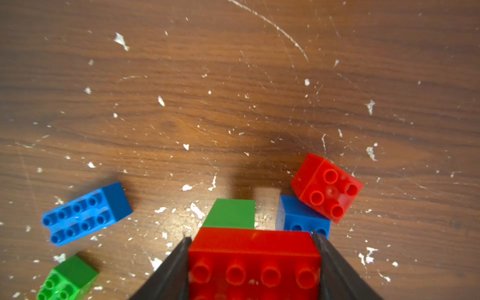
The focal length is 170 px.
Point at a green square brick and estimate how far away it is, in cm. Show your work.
Location: (232, 213)
Opposite edges: (209, 212), (254, 214)
Size in pixels = √((254 − 209)² + (214 − 212)²) = 45 px
Real size ≈ 3.1 cm
Distance = focal length × real size ÷ size in pixels = 170 × 3.1 ÷ 45 = 11.7 cm
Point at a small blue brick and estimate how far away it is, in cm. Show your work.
Location: (95, 210)
Opposite edges: (78, 197), (93, 231)
Size in pixels = √((93 − 78)² + (231 − 197)²) = 37 px
Real size ≈ 3.1 cm
Distance = focal length × real size ÷ size in pixels = 170 × 3.1 ÷ 37 = 14.2 cm
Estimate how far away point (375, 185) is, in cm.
14.8
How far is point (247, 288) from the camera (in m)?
0.075
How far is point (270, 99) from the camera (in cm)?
14.8
